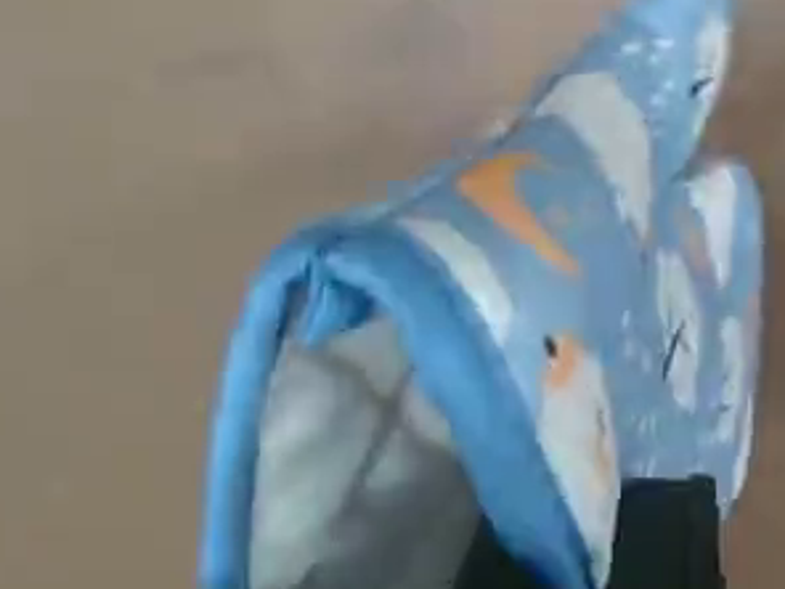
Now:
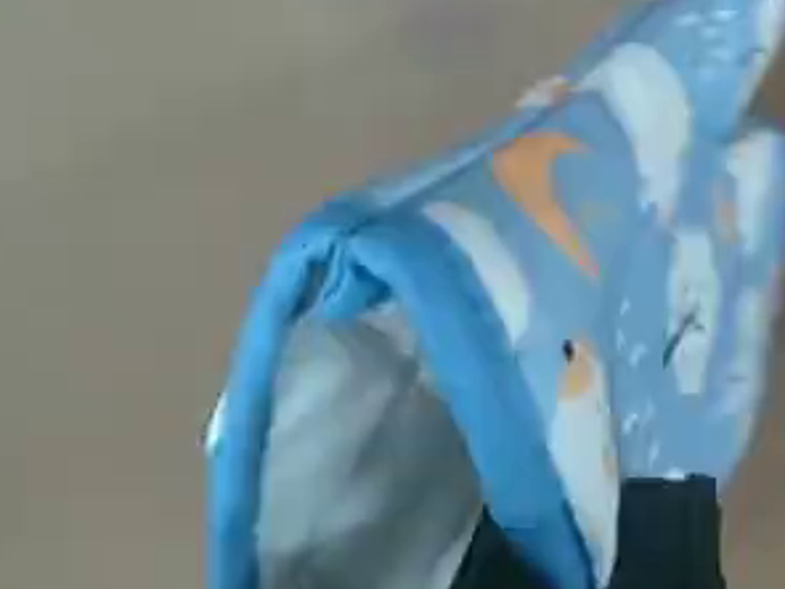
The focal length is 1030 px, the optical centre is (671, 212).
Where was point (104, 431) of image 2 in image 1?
[78, 581]
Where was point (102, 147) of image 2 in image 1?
[103, 281]
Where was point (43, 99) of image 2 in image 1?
[48, 234]
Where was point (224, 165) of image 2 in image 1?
[227, 297]
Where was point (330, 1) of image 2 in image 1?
[343, 135]
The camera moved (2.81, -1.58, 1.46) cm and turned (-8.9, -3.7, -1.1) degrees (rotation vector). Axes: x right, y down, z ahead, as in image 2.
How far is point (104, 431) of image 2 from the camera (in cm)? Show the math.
In image 1: (78, 581)
Lens distortion: small
With the camera's turn undone = (78, 581) rotated by (8.9, 3.7, 1.1) degrees = (180, 390)
Shift in x = 180 - 104 = 76 px
Pixels from centre = 180 - 671 = -491 px
Depth = (focal length * move right - pixels from centre * move ahead) / shift = (1030 * 2.81 - (-491) * 1.46) / 76 = (2894.3 - (-716.86)) / 76 = 3611.16 / 76 = 47.5 cm
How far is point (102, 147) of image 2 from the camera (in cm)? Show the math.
In image 1: (103, 281)
Lens distortion: small
With the camera's turn undone = (103, 281) rotated by (8.9, 3.7, 1.1) degrees = (186, 111)
Shift in x = 186 - 102 = 84 px
Pixels from centre = 186 - 671 = -485 px
Depth = (focal length * move right - pixels from centre * move ahead) / shift = (1030 * 2.81 - (-485) * 1.46) / 84 = (2894.3 - (-708.1)) / 84 = 3602.4 / 84 = 42.9 cm
